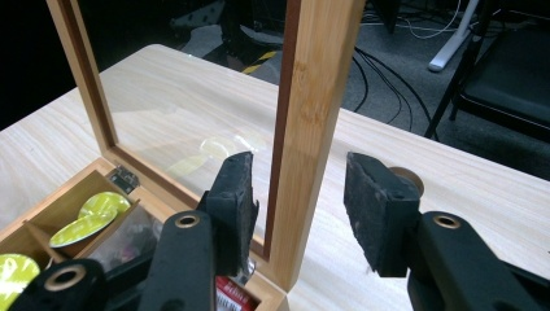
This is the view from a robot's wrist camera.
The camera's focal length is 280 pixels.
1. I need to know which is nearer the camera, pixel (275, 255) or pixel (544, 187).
pixel (275, 255)
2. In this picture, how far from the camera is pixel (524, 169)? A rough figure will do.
41 inches
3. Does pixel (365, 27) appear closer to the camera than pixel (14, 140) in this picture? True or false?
false
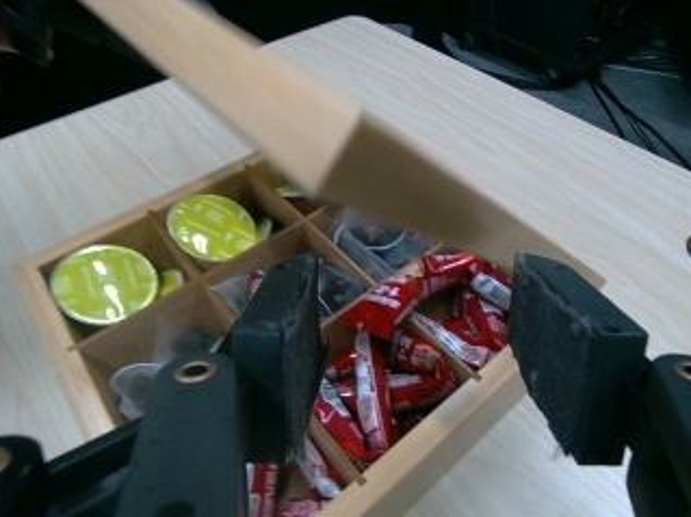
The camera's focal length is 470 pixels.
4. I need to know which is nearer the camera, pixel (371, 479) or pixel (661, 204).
pixel (371, 479)
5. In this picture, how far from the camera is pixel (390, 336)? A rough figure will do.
9 inches
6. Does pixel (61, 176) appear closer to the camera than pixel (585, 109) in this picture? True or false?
true
